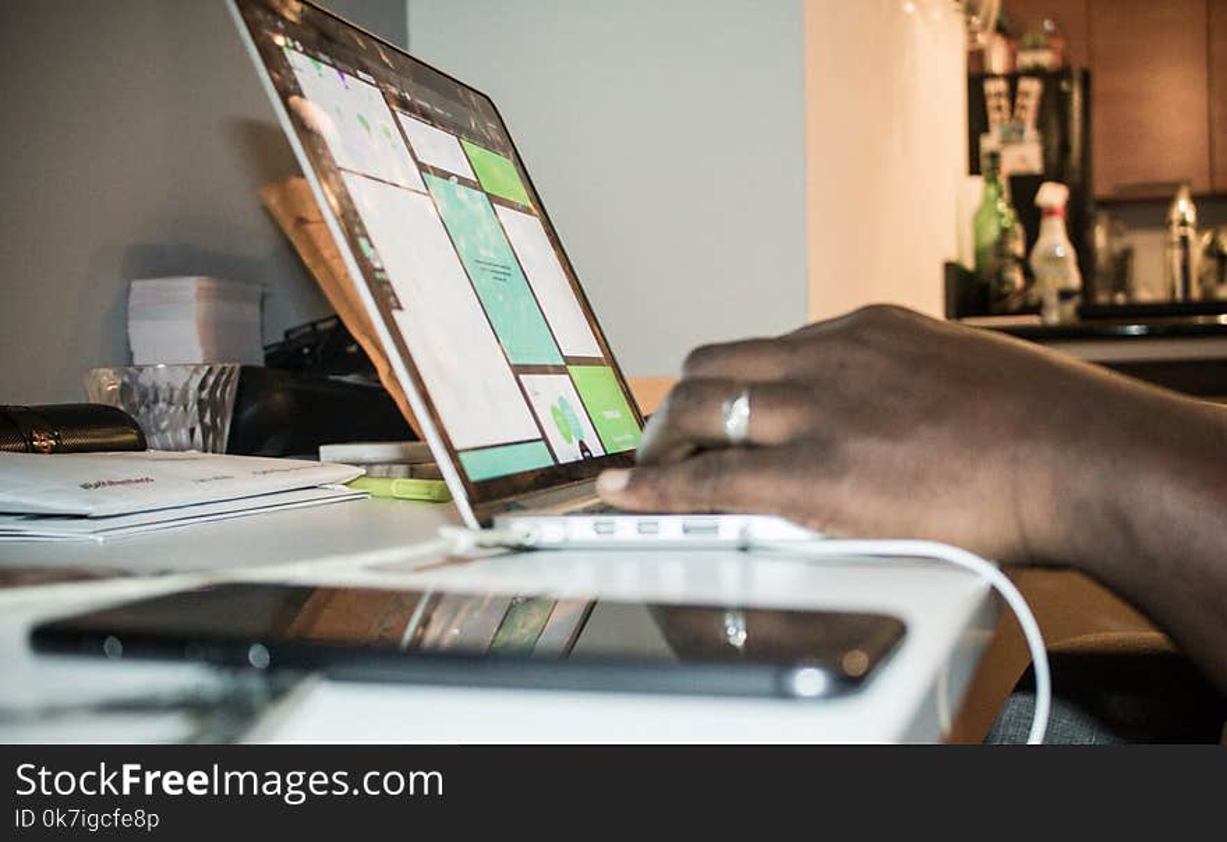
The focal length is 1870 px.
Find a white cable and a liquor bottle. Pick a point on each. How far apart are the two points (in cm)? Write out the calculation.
White cable: at (845, 552), depth ≈ 71.2 cm
Liquor bottle: at (999, 239), depth ≈ 293.6 cm
Gap across the image ≈ 61.6 cm
Depth gap = 293.6 − 71.2 = 222.4 cm
Total distance = √(gap across the image² + depth gap²) = √(61.6² + 222.4²) = 230.8 cm
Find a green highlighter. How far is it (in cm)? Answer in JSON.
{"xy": [403, 488], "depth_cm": 91.2}
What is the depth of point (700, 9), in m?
1.38
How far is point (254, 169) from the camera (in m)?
1.23
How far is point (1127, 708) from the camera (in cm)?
92.7
